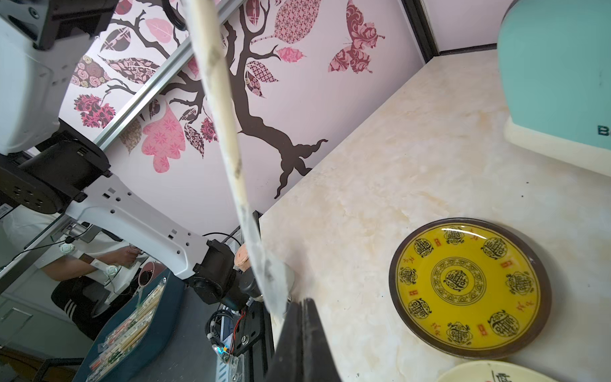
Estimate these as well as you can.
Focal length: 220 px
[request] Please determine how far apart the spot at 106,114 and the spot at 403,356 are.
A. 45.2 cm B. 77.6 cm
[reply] B.
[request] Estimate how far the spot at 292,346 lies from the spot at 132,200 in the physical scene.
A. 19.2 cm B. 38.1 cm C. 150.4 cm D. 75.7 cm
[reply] B.
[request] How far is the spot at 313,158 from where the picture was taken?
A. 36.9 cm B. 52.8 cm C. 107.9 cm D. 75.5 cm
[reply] D.
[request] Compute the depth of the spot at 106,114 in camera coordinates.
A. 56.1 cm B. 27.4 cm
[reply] A.
